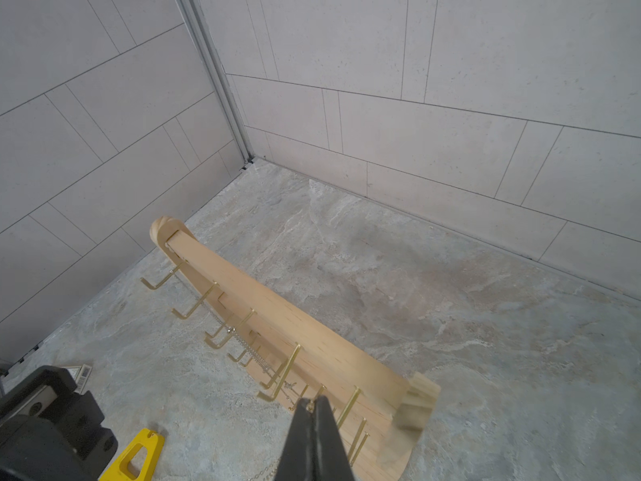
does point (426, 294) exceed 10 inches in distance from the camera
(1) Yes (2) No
1
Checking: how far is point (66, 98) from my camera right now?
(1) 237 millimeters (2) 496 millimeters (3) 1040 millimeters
2
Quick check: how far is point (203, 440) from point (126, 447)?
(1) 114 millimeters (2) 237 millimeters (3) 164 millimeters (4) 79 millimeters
1
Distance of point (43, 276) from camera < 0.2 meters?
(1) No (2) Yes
1
